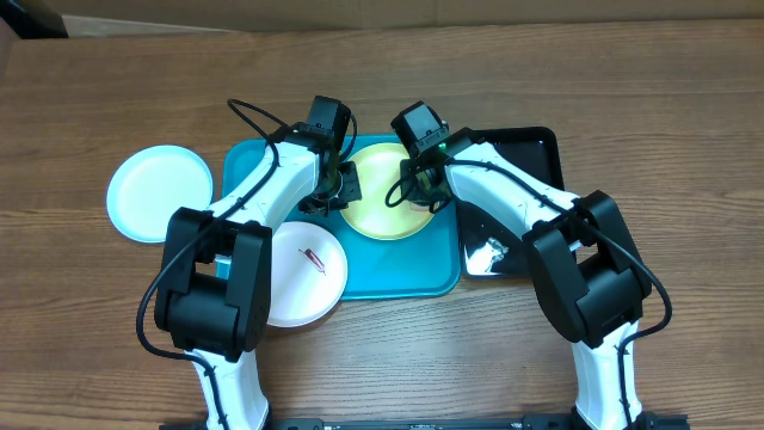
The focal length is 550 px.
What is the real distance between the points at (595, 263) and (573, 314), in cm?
6.2
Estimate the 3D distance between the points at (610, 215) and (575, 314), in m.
0.099
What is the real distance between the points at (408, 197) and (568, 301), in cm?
39.2
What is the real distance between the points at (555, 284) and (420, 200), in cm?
38.1
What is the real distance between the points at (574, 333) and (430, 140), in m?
0.331
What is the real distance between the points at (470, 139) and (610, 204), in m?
0.217
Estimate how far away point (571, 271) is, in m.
0.507
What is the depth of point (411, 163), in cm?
86.7
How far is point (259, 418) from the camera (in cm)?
67.3
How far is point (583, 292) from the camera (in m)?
0.511
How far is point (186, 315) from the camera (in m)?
0.503
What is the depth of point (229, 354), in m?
0.518
